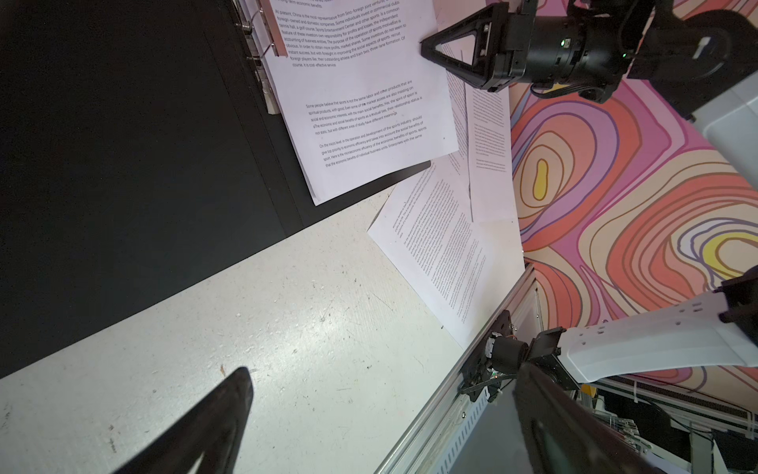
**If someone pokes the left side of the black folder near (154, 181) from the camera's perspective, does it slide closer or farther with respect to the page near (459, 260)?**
Closer

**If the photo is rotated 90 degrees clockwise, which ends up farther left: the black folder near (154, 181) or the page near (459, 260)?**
The page

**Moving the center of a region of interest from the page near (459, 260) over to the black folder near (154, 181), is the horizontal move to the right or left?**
Left

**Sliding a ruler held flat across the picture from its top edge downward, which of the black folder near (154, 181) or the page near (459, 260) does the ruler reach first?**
The black folder

